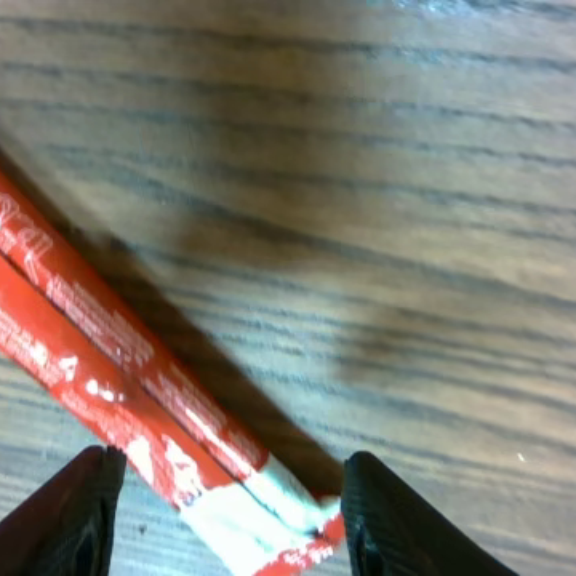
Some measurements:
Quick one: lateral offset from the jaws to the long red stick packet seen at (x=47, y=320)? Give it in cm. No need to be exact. Left 4 cm.
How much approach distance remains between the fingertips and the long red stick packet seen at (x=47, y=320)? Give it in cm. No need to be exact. Approximately 2 cm.
